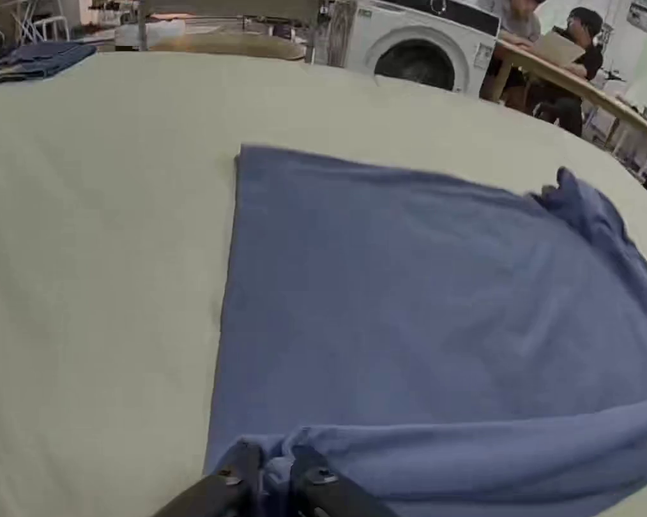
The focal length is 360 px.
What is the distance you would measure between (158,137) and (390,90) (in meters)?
0.57

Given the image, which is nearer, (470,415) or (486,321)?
(470,415)

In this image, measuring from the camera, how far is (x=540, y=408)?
0.774ft

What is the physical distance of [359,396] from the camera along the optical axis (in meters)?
0.22

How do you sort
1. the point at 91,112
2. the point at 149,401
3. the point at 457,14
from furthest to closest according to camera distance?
the point at 457,14, the point at 91,112, the point at 149,401

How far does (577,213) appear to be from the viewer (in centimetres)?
44.3

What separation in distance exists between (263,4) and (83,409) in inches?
58.00

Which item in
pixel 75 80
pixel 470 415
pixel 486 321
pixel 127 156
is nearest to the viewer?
pixel 470 415

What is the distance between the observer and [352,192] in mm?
371

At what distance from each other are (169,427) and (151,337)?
6.3 centimetres

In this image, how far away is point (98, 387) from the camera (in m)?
0.18

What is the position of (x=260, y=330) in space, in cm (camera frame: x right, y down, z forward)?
(-4.1, 4.8, 23.6)

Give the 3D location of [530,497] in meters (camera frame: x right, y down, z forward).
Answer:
(0.123, 0.129, 0.156)

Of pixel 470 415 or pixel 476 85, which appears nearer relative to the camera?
pixel 470 415

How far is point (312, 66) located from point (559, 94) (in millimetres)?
2102

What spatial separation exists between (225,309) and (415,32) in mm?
1371

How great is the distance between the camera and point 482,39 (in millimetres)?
1211

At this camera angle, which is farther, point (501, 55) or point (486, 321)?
point (501, 55)

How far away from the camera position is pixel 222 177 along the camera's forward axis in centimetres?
36.2

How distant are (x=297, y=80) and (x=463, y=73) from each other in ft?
3.18

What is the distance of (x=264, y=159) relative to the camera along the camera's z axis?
0.38 meters

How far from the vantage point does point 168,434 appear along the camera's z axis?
171mm

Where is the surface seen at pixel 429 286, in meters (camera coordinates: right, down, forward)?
(0.090, 0.022, 0.302)
